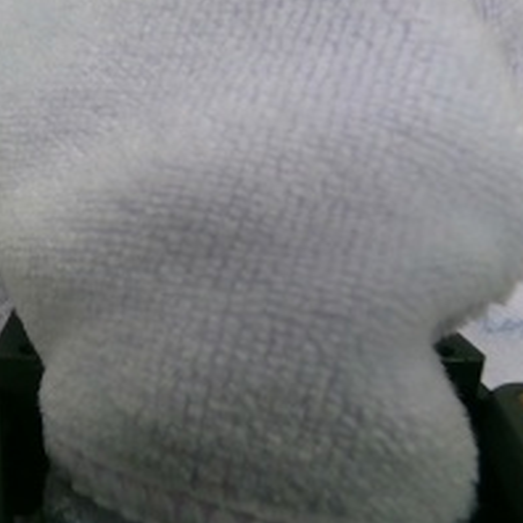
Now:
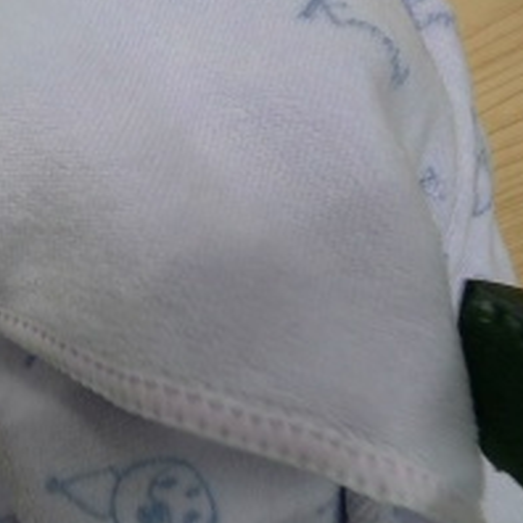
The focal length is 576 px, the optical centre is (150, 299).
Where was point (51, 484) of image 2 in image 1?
moved
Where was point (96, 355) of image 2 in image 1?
moved
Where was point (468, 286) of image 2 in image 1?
on the gripper
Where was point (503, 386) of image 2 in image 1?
on the gripper
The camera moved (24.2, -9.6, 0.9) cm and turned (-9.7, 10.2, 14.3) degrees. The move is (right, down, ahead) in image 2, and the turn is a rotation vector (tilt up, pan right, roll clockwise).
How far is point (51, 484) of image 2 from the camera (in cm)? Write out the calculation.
In image 1: it moved, so can't triangulate
Depth ≈ 8.8 cm
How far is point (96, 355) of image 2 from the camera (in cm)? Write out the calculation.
In image 1: it moved, so can't triangulate
Depth ≈ 8.0 cm
